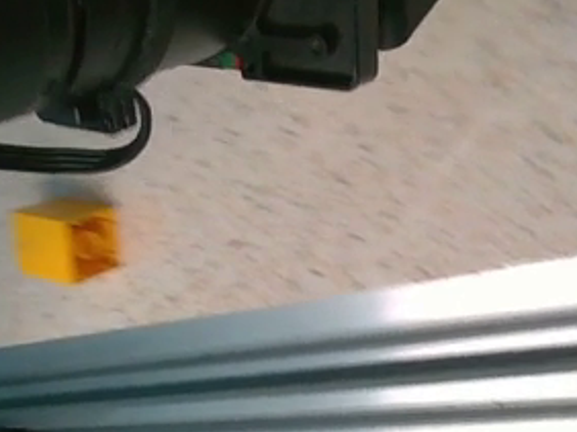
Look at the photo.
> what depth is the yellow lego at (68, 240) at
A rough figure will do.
37 cm
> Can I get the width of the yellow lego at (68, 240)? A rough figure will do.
5 cm
